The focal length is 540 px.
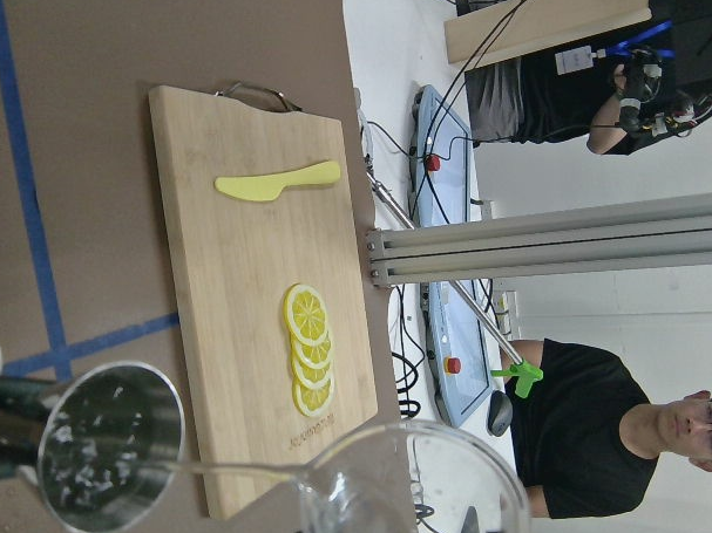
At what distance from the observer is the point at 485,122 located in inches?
58.18

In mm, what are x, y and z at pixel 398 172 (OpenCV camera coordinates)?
(74, -165, 950)

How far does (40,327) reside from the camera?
0.329m

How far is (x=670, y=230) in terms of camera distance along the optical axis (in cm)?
47.7

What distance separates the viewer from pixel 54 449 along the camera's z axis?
0.513ft

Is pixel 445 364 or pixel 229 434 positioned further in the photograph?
pixel 445 364

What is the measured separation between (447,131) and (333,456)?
3.346 feet

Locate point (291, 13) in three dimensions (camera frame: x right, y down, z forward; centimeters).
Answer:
(-6.7, -26.3, 56.1)

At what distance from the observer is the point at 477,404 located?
1089 mm

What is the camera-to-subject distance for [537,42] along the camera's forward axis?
1128 millimetres

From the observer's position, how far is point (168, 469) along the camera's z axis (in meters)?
0.173

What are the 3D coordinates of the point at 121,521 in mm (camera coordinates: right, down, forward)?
(-69, 75, 159)

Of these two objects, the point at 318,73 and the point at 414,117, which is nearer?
the point at 318,73

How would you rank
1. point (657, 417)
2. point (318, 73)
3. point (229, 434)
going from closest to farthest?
point (229, 434), point (318, 73), point (657, 417)

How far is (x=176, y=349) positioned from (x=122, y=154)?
0.148 meters

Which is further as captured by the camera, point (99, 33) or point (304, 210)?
point (304, 210)

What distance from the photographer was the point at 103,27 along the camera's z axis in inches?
14.97

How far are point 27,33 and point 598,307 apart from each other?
7.886ft

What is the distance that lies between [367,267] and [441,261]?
0.089 meters

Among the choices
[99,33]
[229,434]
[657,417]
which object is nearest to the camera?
[99,33]

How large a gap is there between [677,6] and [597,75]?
17.30 inches

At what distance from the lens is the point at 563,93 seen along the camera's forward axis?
1.438m

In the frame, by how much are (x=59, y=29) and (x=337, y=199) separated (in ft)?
0.961
